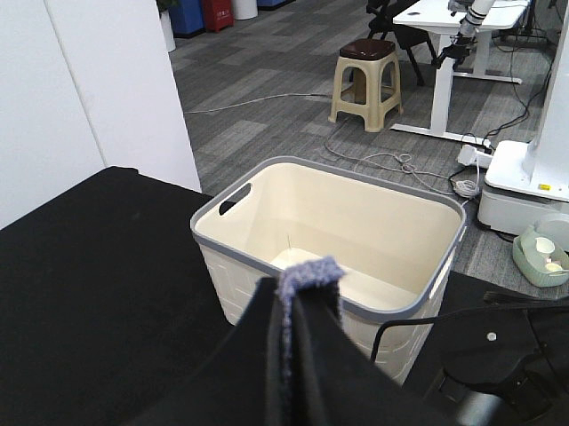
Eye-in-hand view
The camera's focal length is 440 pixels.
Question: In the actual world, the spot at x=405, y=119 is how far from the spot at x=561, y=239 (mm)? Leave out the unit.
Answer: 1480

Question: The spot at x=405, y=119 vs the spot at x=56, y=167: is the first one farther from the camera? Answer yes or no.
Answer: yes

Question: Could you tell me how far apart the spot at x=140, y=189 and the spot at x=458, y=179 really are (mm)? Leave out the unit.
Answer: 1925

Question: Going by depth from the camera, is the spot at x=260, y=268 the nearer one relative to the spot at x=140, y=189? Answer yes or no.
Answer: yes

Question: The spot at x=392, y=336 — depth (mm)? Leave out the unit.
Answer: 533

Question: How far are the spot at x=392, y=336 and the spot at x=56, y=167 from each other (mm)? Leave out the unit.
Answer: 1005

Question: Who is nearer to the camera, the spot at x=561, y=239 or the spot at x=458, y=179?
Answer: spot at x=561, y=239

